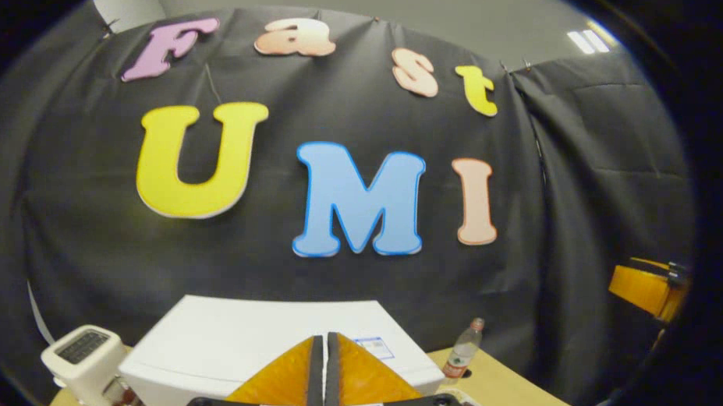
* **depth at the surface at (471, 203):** 76.5 centimetres
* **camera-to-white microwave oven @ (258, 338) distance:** 30.3 centimetres
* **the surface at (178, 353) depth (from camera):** 20.5 centimetres
